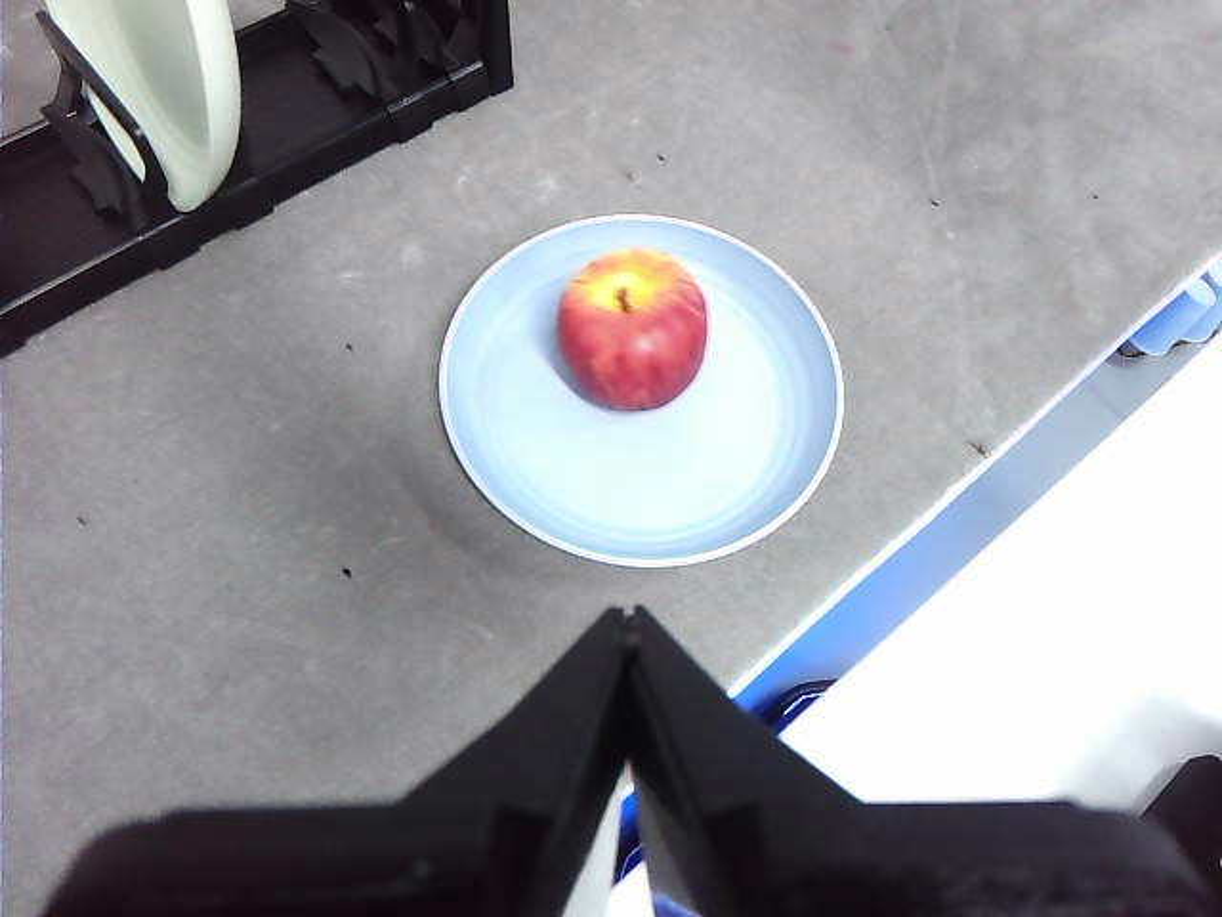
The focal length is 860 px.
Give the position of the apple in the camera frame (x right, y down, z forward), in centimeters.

(0.4, -6.4, 41.1)

